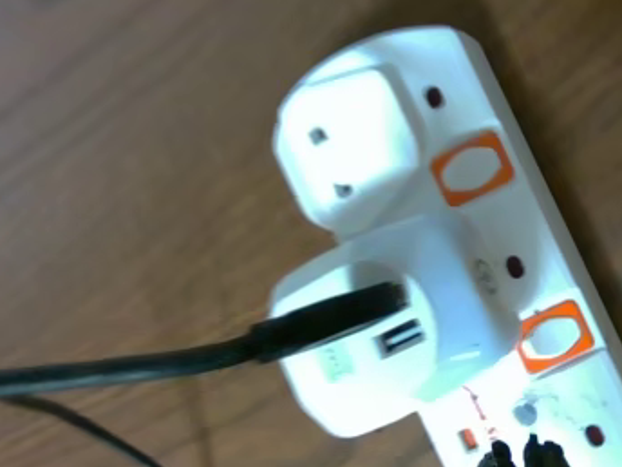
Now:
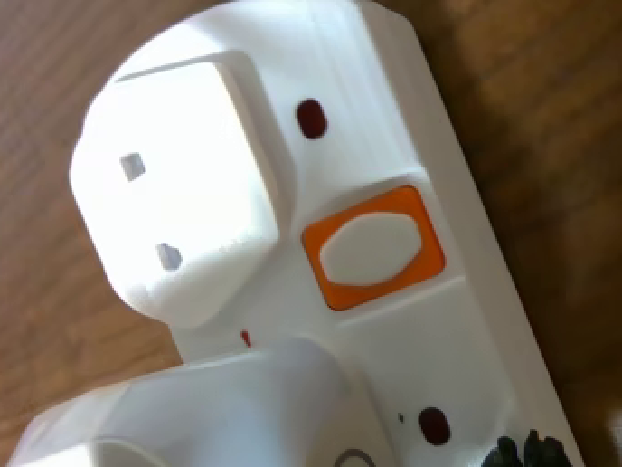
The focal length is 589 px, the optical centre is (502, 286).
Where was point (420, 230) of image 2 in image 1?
[499, 156]
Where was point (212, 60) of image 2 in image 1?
[374, 68]
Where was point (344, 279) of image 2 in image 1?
[457, 187]
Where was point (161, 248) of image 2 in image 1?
[336, 187]
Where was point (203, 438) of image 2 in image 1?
[411, 251]
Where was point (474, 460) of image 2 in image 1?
[541, 282]
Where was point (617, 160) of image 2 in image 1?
[606, 112]
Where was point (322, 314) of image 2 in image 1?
[446, 208]
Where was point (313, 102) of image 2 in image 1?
[435, 88]
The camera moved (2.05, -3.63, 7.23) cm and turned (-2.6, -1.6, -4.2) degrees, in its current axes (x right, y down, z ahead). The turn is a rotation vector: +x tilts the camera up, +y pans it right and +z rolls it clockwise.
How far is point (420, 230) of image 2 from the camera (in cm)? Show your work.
In image 1: (499, 156)
Lens distortion: small
Without the rotation = (499, 156) rotated by (2.6, 1.6, 4.2) degrees = (526, 128)
Shift in x = 526 - 420 = 106 px
Pixels from centre = 526 - 502 = 24 px
Depth = (focal length * move right - pixels from centre * move ahead) / shift = (589 * 2.05 - 24 * 7.23) / 106 = (1207.45 - 173.52) / 106 = 1033.93 / 106 = 9.8 cm
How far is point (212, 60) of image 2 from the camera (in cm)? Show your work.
In image 1: (374, 68)
Lens distortion: small
Without the rotation = (374, 68) rotated by (2.6, 1.6, 4.2) degrees = (406, 30)
Shift in x = 406 - 212 = 194 px
Pixels from centre = 406 - 502 = -96 px
Depth = (focal length * move right - pixels from centre * move ahead) / shift = (589 * 2.05 - (-96) * 7.23) / 194 = (1207.45 - (-694.08)) / 194 = 1901.53 / 194 = 9.8 cm
